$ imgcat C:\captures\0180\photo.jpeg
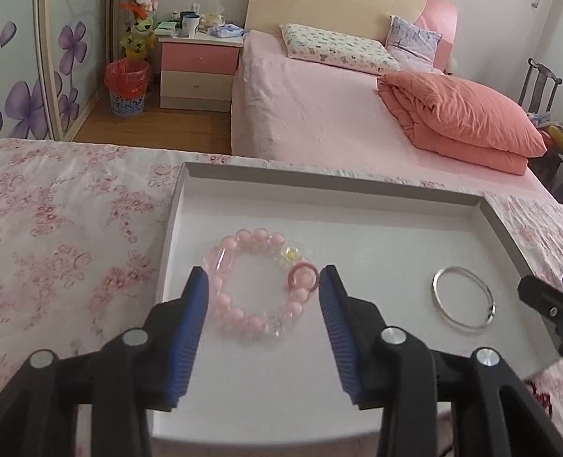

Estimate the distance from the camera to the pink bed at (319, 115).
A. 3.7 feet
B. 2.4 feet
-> A
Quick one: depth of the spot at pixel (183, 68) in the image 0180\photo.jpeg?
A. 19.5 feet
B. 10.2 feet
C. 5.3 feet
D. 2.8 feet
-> C
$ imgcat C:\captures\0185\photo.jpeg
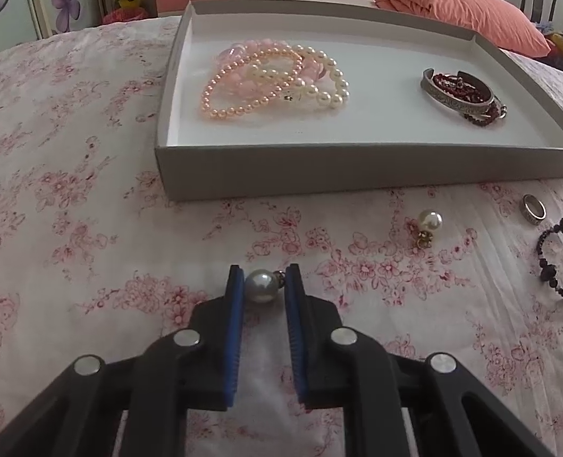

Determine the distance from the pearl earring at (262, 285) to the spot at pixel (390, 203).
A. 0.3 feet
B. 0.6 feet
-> A
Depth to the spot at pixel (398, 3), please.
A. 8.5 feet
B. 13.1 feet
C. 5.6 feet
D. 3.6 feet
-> D
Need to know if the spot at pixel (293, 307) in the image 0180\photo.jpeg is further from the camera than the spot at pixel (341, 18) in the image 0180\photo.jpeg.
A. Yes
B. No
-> B
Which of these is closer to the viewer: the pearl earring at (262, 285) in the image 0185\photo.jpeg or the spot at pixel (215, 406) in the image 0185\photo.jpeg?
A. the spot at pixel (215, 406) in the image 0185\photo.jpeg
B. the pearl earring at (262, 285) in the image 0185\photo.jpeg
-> A
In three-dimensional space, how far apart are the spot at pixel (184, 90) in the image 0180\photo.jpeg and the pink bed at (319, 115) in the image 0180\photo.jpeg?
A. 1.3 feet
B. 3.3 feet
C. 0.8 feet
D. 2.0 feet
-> B
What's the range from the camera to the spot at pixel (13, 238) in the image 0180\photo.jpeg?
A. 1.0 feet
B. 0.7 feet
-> B
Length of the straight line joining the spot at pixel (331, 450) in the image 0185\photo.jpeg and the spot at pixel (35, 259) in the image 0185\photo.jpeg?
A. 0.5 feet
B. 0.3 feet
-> A
